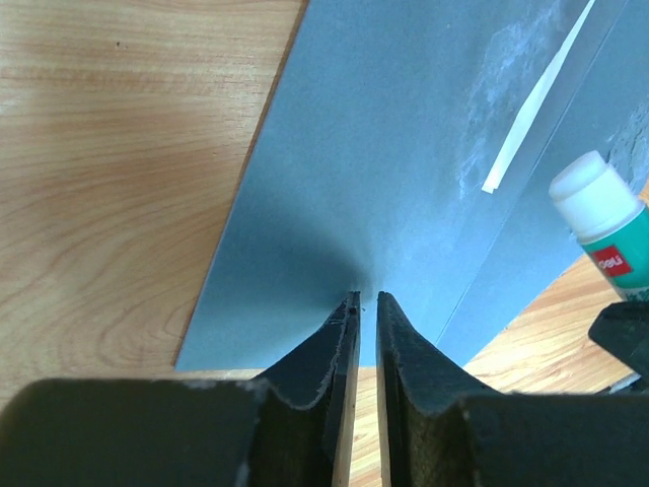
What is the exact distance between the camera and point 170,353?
12.8 centimetres

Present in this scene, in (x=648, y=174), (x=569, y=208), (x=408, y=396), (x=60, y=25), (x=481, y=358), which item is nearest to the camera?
(x=408, y=396)

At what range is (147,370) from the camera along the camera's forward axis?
0.13 meters

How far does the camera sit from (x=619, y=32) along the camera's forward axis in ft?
0.48

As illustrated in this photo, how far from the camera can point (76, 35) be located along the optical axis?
0.280ft

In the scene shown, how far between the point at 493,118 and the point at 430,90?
0.096 ft

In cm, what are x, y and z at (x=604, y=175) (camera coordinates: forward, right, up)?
(10.4, 7.1, 1.7)

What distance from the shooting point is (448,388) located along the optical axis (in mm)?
72

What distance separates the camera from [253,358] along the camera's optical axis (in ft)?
0.47

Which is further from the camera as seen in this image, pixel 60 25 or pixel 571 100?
pixel 571 100

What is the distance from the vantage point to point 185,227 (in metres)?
0.11

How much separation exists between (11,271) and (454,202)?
12.4 centimetres

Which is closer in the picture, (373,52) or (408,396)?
(408,396)

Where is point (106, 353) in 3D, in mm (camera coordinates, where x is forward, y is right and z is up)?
(119, -56, -29)

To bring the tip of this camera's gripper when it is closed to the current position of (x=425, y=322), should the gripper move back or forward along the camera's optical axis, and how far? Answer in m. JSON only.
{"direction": "forward", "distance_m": 0.027}

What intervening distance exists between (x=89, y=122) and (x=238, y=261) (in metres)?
0.05

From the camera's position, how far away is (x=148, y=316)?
0.12m

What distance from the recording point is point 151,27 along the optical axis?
0.09 metres

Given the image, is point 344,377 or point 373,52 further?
point 373,52

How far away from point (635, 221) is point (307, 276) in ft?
0.30

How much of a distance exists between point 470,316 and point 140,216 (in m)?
0.14

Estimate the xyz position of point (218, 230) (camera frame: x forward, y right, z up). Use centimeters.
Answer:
(11.7, -2.7, 0.3)

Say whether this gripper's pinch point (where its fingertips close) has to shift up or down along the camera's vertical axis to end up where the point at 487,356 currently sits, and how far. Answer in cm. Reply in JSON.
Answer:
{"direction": "down", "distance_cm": 4.0}

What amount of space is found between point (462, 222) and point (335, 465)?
0.12 metres

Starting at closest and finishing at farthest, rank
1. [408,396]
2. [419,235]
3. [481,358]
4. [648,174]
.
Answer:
[408,396] → [419,235] → [648,174] → [481,358]

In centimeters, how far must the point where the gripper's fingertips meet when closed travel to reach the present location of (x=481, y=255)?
5.5

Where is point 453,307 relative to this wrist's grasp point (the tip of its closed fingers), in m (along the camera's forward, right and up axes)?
(0.031, 0.040, -0.008)
